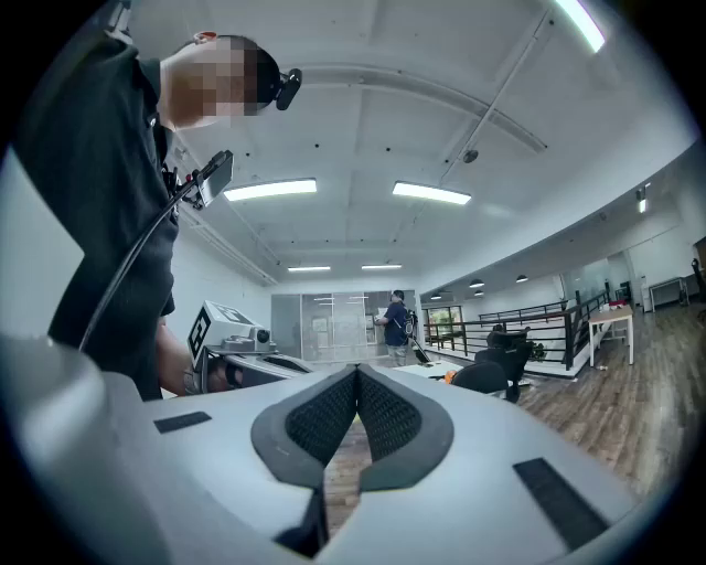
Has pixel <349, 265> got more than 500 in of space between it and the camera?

No

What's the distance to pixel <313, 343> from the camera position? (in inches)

205.4

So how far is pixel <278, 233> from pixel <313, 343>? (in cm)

357.6

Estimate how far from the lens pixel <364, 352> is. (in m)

5.379

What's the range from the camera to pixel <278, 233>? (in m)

4.144

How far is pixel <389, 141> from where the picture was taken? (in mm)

1971

